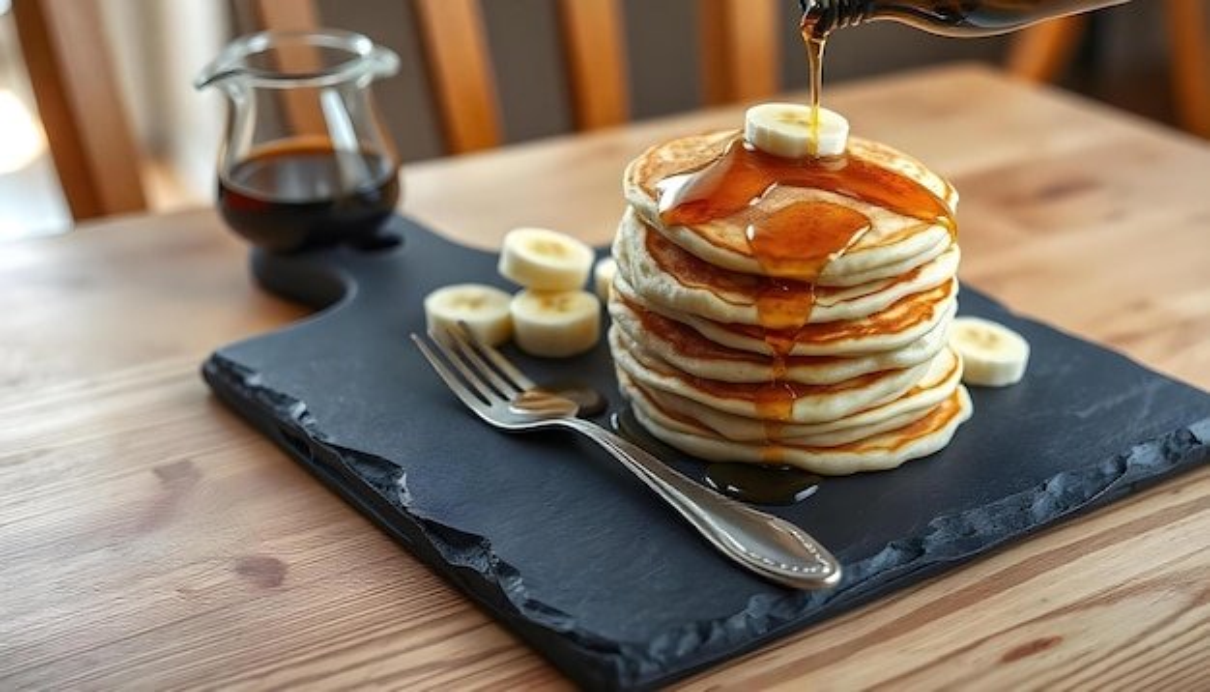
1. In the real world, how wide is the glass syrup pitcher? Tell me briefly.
roughly 3.4 inches
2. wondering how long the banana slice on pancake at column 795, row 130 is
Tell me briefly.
around 1.3 inches
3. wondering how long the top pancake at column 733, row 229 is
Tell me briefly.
It measures roughly 4.1 inches.
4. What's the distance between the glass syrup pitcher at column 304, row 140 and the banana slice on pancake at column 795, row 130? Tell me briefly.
About 10.2 inches, straight-line.
